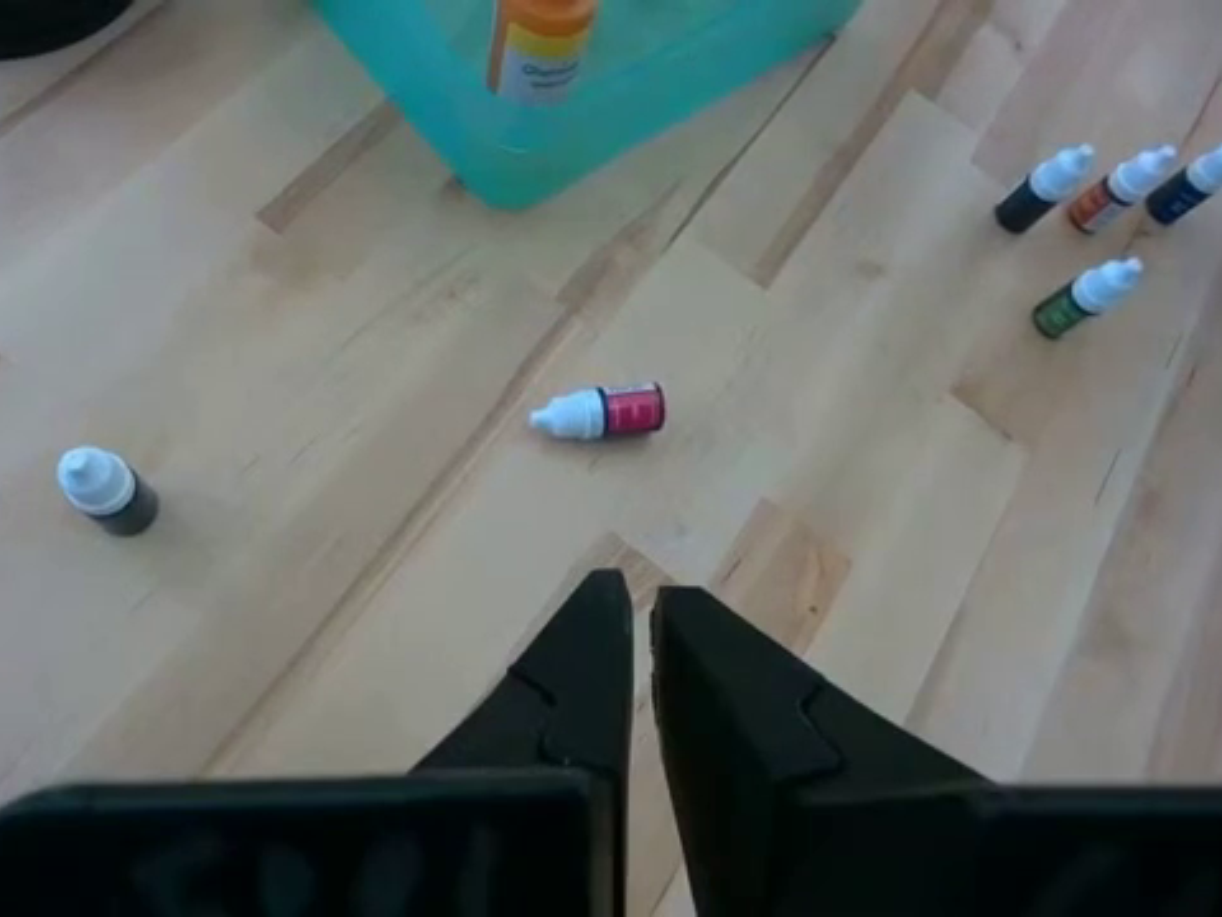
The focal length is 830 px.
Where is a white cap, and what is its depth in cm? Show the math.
Pixel: (95, 475)
Endpoints: (95, 447), (95, 513)
Size in the image = 513 − 447 = 66 px
True size ≈ 2.0 cm
Depth = focal length × true size ÷ size in the image = 830 × 2.0 ÷ 66 = 25.2 cm
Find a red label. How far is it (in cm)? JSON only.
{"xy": [632, 403], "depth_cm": 29.7}
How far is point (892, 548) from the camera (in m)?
0.319
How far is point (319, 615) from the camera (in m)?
0.268
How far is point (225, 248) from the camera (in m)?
0.304
